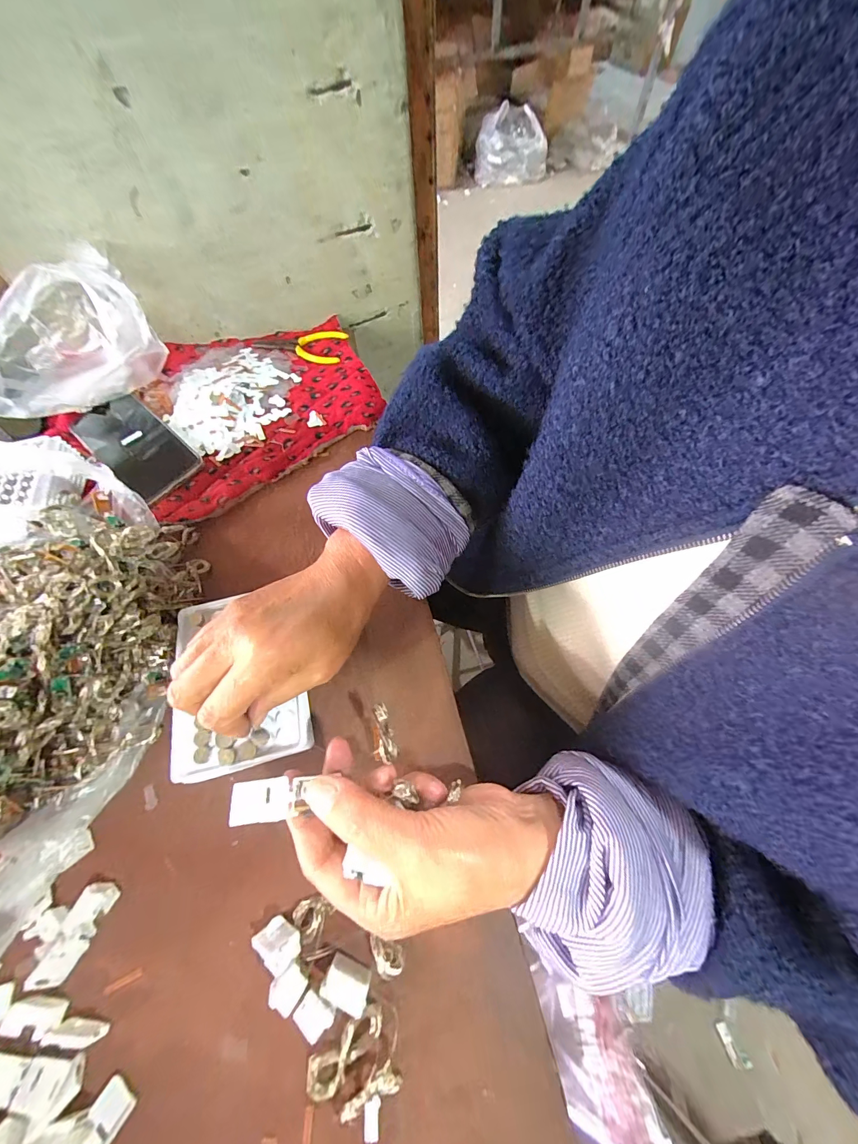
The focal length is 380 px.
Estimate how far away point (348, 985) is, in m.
0.218
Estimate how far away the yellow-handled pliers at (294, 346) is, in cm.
49.5
